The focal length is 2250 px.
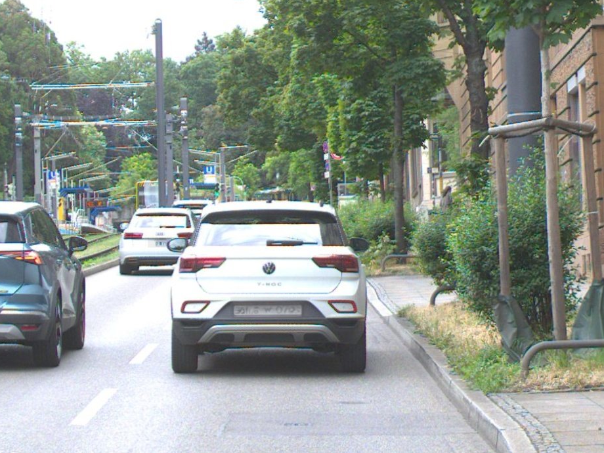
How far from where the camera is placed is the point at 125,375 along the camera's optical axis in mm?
20057

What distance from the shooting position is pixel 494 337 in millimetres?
21577

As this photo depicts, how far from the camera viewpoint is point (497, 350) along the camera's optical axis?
19.4 m

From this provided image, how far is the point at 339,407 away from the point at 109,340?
8548 mm

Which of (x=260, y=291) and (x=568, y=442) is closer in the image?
(x=568, y=442)

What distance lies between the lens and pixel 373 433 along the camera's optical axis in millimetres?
15055

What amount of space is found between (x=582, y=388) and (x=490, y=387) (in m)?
0.81

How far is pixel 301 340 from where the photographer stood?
19340mm

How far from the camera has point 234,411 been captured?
54.5ft

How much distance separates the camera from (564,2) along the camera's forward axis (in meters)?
17.5

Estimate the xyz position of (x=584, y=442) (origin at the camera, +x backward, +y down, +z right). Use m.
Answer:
(-13.23, 1.27, 1.67)

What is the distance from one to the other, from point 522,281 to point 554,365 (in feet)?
3.39

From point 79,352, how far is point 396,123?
26400 mm

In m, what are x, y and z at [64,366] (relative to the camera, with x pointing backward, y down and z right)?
(-20.50, 1.27, -2.17)

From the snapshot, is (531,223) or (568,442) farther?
(531,223)

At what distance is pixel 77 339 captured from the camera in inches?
909

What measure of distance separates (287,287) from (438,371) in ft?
6.72

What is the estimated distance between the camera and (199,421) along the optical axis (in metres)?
16.0

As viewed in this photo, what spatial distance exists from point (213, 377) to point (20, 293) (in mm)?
1859

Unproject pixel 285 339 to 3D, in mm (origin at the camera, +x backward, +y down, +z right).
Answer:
(-19294, 967, -136)
